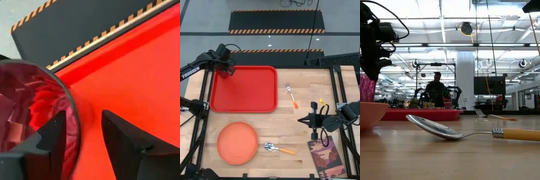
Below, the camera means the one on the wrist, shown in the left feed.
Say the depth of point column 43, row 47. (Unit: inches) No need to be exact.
Approx. 11 in.

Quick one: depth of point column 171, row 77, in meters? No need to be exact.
Approx. 0.24 m.

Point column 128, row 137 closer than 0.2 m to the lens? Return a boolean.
True

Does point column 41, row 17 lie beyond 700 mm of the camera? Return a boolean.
False

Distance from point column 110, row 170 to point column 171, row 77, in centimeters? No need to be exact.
Approx. 16 cm.

